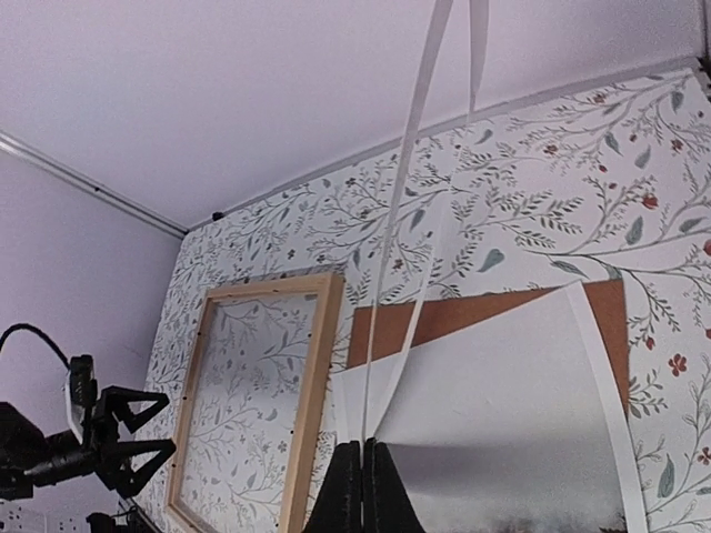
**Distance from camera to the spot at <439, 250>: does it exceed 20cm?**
Yes

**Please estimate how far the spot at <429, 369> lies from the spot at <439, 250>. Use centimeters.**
13.2cm

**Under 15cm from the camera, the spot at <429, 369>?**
No

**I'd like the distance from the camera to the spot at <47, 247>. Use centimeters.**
Around 70.3cm.

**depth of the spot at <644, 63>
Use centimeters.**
Maybe 31.2cm.

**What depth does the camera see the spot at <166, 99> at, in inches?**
I'd say 20.3in.

